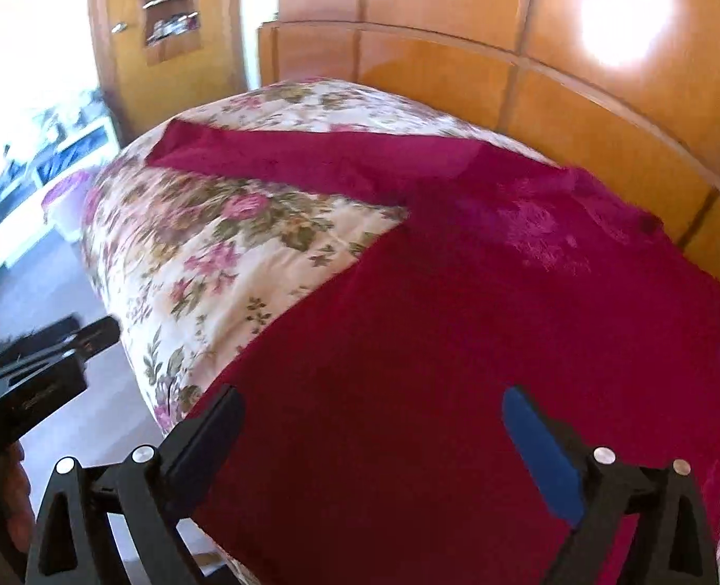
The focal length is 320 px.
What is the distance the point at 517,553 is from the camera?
12.1 centimetres

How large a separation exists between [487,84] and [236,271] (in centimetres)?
54.7

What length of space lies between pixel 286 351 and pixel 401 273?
4.12 inches

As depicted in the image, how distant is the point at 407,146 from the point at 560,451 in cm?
37.5

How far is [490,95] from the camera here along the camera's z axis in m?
0.485

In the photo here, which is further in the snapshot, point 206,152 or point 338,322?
point 206,152

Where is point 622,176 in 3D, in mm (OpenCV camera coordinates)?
(433, -198, 378)

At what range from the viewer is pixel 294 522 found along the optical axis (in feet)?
0.448

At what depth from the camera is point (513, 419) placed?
3.67 inches

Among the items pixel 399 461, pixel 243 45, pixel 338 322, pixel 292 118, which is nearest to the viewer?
pixel 399 461

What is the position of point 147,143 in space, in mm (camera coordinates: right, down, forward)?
(-329, -230, 379)

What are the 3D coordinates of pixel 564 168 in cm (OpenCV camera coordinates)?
(26.0, -16.1, 33.3)

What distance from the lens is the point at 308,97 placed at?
49.1 cm

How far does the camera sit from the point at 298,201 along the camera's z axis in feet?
1.025

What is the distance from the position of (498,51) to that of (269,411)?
0.628m

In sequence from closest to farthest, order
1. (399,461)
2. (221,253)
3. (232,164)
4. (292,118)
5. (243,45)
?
(399,461) < (221,253) < (232,164) < (292,118) < (243,45)

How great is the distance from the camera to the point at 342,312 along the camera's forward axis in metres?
0.222

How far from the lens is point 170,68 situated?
1.453m

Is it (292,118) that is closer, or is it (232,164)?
(232,164)

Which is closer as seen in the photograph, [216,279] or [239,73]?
[216,279]

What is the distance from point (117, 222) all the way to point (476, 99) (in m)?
0.625

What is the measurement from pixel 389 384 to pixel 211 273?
6.52 inches

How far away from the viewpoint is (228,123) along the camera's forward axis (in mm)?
426
